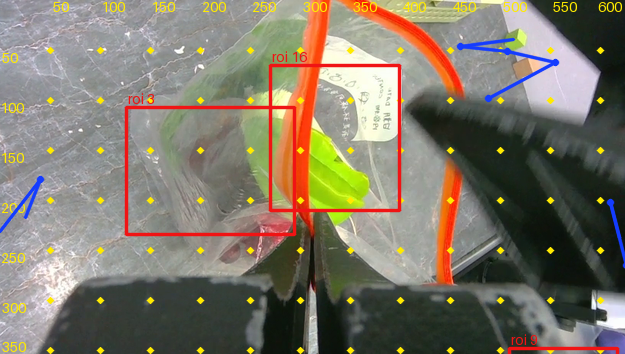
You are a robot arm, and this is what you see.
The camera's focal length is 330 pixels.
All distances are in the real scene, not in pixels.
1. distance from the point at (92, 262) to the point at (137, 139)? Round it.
roughly 11cm
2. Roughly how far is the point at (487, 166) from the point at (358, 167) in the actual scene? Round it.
roughly 32cm
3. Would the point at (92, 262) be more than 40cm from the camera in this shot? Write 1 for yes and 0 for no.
0
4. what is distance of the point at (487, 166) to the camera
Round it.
roughly 10cm
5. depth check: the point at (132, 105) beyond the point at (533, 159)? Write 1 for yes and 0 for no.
1
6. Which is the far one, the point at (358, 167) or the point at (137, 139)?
the point at (358, 167)
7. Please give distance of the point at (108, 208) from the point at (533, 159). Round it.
roughly 31cm
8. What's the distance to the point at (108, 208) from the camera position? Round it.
roughly 29cm
